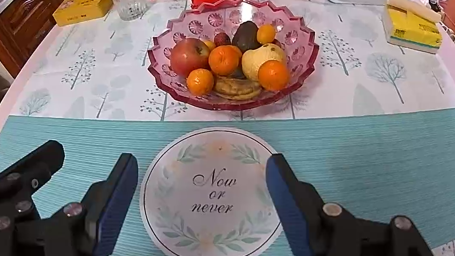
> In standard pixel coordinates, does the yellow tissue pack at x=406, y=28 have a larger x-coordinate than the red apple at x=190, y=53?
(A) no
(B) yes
B
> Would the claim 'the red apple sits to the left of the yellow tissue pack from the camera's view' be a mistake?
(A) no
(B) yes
A
